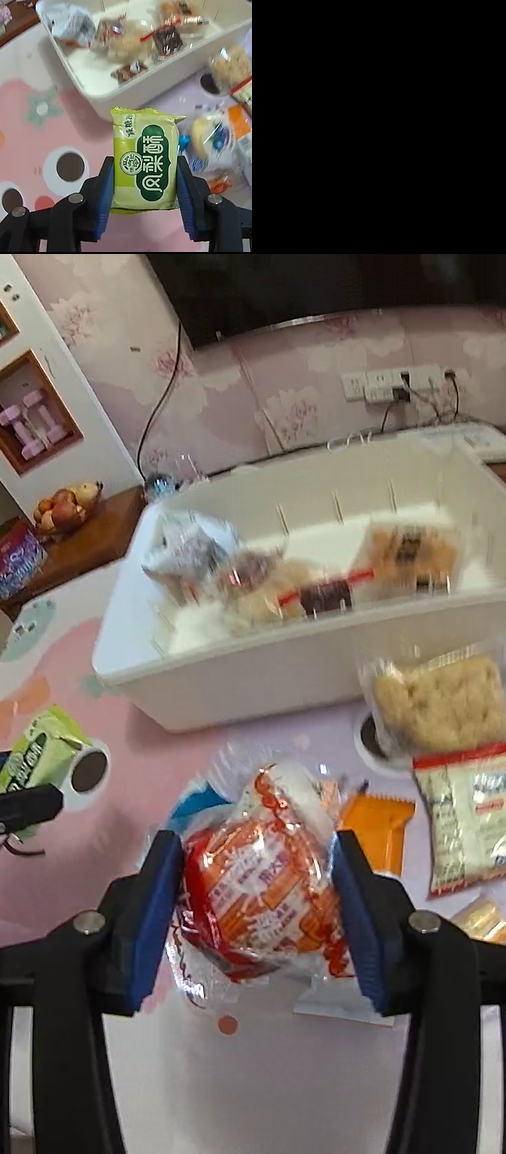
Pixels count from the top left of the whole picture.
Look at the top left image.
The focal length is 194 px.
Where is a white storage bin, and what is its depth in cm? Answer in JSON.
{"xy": [231, 39], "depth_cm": 24.9}
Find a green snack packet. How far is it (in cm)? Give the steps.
Position in the image: (146, 152)
Edge pixels: (143, 211), (147, 109)
Apparent size = √((147 − 143)² + (211 − 109)²) = 102 px
Physical size ≈ 6.2 cm
Depth = focal length × physical size ÷ apparent size = 194 × 6.2 ÷ 102 = 11.8 cm
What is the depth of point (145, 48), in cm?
27.9
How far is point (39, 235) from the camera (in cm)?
6.2
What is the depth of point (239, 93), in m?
0.269
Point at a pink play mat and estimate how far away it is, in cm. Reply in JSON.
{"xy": [17, 152], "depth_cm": 24.1}
